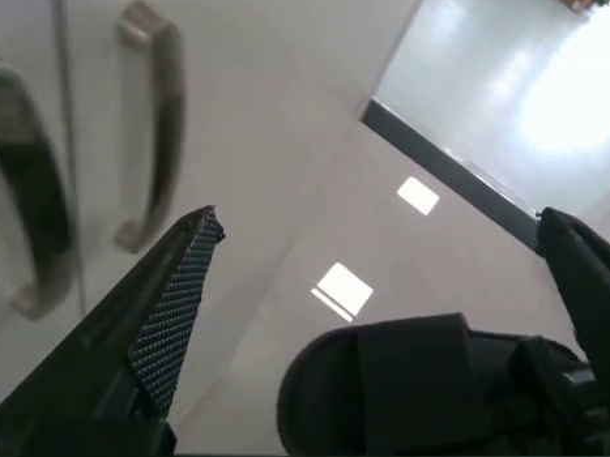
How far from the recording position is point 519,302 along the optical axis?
51.08 inches

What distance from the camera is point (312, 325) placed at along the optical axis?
1027 millimetres

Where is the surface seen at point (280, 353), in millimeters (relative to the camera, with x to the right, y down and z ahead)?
(-54, 276, 953)

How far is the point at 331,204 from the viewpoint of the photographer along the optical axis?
131.6 cm

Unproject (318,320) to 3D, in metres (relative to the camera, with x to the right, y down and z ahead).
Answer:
(0.032, 0.223, 1.039)

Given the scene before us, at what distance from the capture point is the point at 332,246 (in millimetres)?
1209

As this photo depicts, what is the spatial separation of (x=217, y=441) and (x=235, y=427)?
0.042 meters

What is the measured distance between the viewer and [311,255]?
1.165 metres

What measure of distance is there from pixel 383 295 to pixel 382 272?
0.266 feet

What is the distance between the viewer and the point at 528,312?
4.200 ft

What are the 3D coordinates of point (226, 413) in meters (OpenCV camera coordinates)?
(-0.150, 0.355, 0.831)

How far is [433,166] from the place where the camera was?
1.663 m

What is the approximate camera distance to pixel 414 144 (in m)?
1.659

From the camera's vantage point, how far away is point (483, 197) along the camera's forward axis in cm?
157.2

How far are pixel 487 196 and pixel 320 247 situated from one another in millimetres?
768
